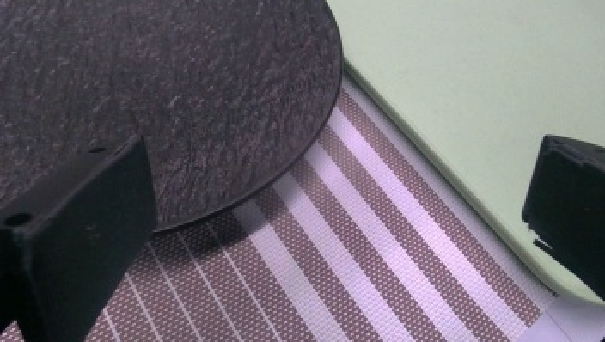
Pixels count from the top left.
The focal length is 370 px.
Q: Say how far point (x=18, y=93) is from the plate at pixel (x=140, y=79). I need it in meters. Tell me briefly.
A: approx 0.056 metres
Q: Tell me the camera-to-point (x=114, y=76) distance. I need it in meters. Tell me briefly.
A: The camera is 0.195 metres from point (x=114, y=76).
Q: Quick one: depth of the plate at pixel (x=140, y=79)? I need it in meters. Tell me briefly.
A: Close to 0.195 metres.
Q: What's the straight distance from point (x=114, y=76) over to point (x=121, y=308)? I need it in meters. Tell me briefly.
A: They're about 0.115 metres apart.
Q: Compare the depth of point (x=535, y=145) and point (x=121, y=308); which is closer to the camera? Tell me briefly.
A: Point (x=121, y=308) is nearer.
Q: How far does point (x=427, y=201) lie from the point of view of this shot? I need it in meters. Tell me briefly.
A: 0.185 metres or so.
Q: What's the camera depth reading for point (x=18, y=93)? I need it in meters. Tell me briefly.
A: That's 0.185 metres.
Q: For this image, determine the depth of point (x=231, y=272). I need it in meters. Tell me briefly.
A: Its depth is about 0.161 metres.
